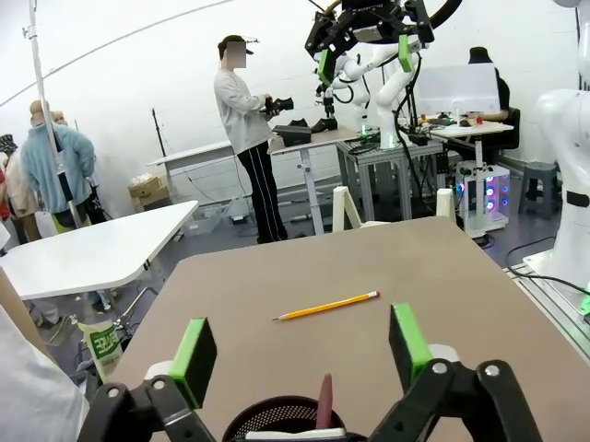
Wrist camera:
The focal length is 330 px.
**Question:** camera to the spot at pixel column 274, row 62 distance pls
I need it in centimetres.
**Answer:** around 350.7 cm

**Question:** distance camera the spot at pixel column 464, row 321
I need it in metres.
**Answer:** around 0.385 m

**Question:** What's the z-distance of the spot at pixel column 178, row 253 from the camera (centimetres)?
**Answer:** around 313.2 cm

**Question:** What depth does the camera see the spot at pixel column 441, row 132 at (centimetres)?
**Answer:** around 208.6 cm

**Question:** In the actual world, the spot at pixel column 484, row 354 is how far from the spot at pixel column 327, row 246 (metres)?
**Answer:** around 0.388 m

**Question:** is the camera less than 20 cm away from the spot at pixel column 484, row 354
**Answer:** nope

